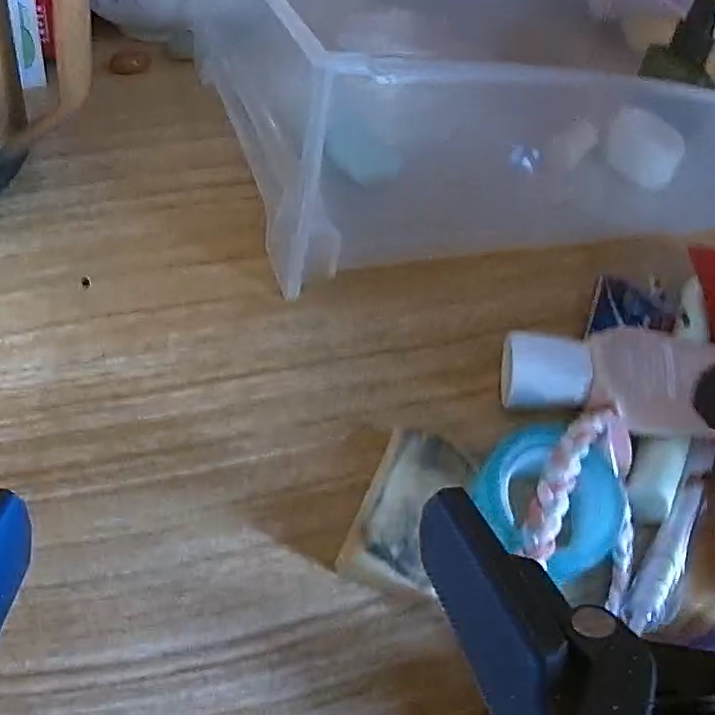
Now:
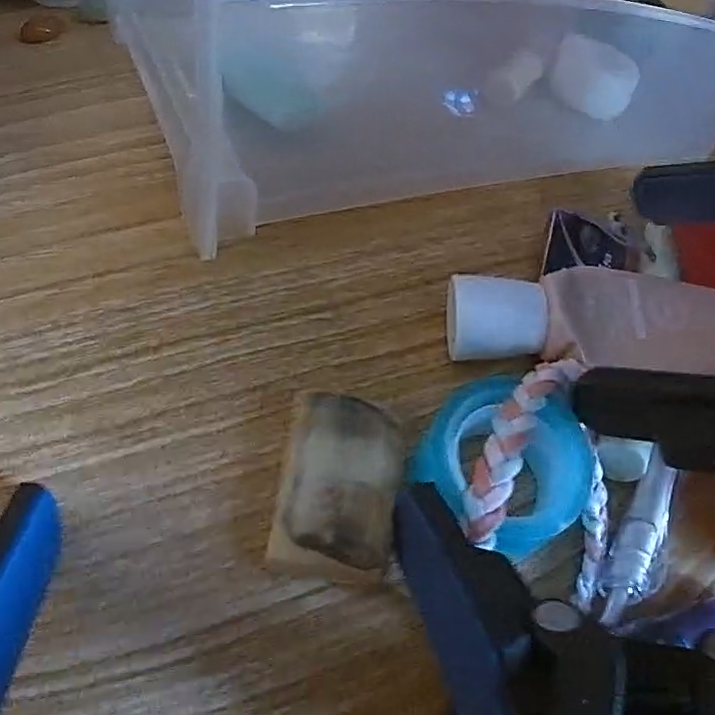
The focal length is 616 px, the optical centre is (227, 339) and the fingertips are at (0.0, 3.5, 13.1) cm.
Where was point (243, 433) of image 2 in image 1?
[318, 457]
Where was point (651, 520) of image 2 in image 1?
[671, 557]
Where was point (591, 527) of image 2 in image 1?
[619, 561]
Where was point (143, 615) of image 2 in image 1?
[222, 613]
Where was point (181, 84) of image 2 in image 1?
[273, 133]
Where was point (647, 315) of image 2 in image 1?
[679, 376]
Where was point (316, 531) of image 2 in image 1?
[387, 546]
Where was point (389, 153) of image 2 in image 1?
[457, 211]
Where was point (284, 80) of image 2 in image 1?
[375, 144]
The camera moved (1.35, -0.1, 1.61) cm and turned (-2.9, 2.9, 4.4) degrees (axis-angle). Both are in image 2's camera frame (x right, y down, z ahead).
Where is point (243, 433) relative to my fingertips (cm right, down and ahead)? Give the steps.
In image 1: (318, 457)
Lens distortion: small
With the camera's turn undone = (318, 457) rotated by (2.9, -2.9, -4.4) degrees = (293, 418)
Parallax in x = 293 - 243 = 50 px
Pixels from centre = 293 - 227 = 66 px
Depth = (focal length · move right - pixels from centre · move ahead) / parallax = (616 · 1.35 - 66 · 1.61) / 50 = (831.6 - 106.26) / 50 = 725.34 / 50 = 14.5 cm
Right of the camera = (x - centre x) · depth / focal length = (243 - 227) · 14.5 / 616 = 0.4 cm
Down from the camera = (y - centre y) · depth / focal length = (433 - 339) · 14.5 / 616 = 2.2 cm
Offset = (right, down, depth) - fingertips = (0.4, 2.2, 14.5) - (0.0, 3.5, 13.1) = (0.4, -1.3, 1.4) cm
Is that point where the fingertips would close? no
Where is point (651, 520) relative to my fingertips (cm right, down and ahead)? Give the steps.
In image 1: (671, 557)
Lens distortion: too large to triangulate
Depth by eye ≈ 11.2 cm
Right of the camera ≈ 9.7 cm
Down from the camera ≈ 4.2 cm
Offset = (right, down, depth) - fingertips = (9.7, 4.2, 11.2) - (0.0, 3.5, 13.1) = (9.7, 0.7, -1.9) cm
Is that point where the fingertips would close? no
